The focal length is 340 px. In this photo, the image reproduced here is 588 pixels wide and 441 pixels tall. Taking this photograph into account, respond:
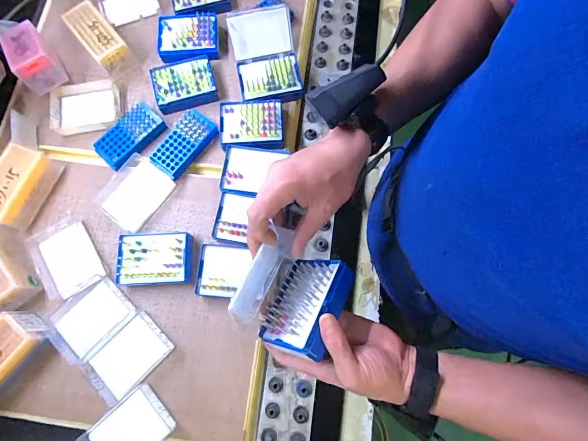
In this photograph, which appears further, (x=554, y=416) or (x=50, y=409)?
(x=50, y=409)

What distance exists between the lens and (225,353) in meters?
0.503

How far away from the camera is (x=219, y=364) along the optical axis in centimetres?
50.1

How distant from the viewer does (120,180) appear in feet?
1.855

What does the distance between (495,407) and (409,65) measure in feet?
1.151

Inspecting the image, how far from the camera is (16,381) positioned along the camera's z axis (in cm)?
51.0

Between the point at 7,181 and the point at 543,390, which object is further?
the point at 7,181

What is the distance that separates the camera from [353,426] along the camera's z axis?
1.835 ft

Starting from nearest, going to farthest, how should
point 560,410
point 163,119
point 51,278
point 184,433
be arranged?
point 560,410 → point 184,433 → point 51,278 → point 163,119

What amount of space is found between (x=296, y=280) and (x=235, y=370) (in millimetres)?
199

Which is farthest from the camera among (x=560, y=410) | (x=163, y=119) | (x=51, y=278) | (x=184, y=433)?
(x=163, y=119)

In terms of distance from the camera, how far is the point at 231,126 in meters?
0.567

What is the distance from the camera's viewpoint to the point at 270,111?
576 millimetres

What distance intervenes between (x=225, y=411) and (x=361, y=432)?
226mm

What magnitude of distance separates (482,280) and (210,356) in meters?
0.392

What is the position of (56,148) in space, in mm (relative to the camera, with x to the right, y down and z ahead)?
(-419, -126, 596)

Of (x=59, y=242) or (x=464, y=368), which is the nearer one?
(x=464, y=368)

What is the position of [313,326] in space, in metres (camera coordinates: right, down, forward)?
(0.020, 0.106, 0.340)

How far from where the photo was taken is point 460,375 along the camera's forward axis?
1.120 ft

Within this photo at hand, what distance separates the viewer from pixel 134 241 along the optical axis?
52.1cm

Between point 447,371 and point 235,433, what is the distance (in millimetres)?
312

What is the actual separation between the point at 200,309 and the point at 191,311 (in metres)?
0.014

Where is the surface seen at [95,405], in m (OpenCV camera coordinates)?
(-0.284, 0.264, 0.484)
